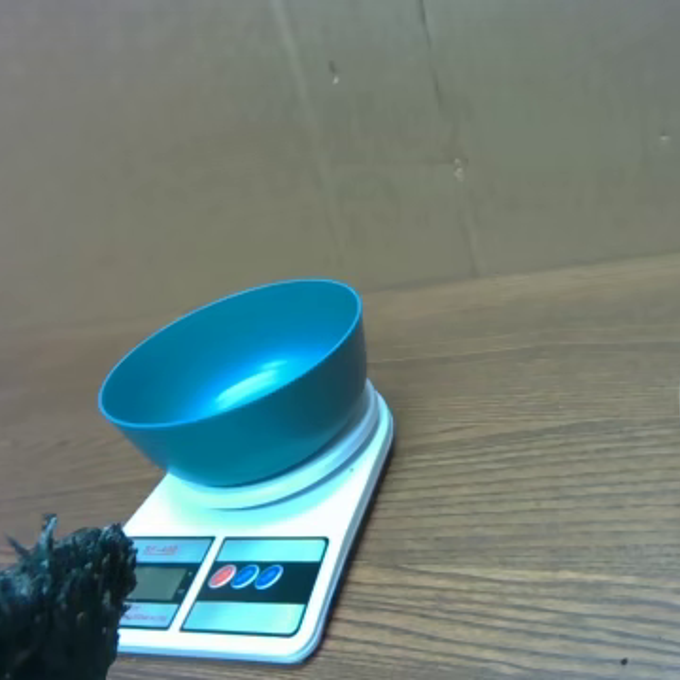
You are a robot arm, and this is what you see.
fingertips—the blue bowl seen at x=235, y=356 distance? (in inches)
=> 15.6 in
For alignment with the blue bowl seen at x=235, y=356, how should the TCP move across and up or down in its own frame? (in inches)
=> 6.0 in to the left; 5.2 in down
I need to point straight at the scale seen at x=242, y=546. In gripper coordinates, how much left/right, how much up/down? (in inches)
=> 4.2 in to the left; 7.0 in down
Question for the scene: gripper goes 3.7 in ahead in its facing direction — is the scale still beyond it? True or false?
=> True
